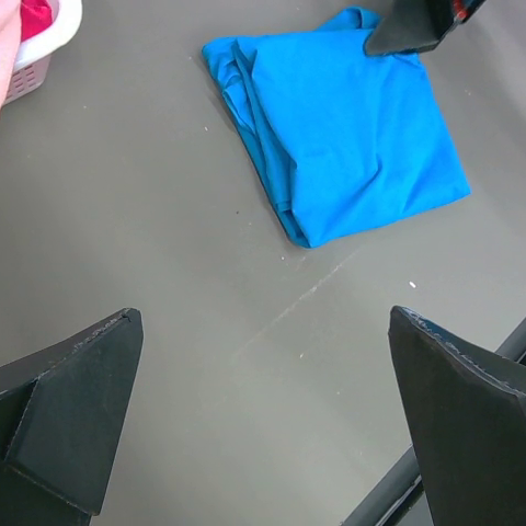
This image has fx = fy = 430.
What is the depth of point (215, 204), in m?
0.401
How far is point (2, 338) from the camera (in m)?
0.339
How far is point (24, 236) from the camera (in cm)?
35.3
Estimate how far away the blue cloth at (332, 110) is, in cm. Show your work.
Physical size ~ 20.2 cm
Edge pixels: (302, 32), (376, 226)
Size in pixels = sqrt((376 - 302)**2 + (226 - 32)**2) = 208 px
Depth = focal length * physical size / size in pixels = 430 * 20.2 / 208 = 41.8 cm
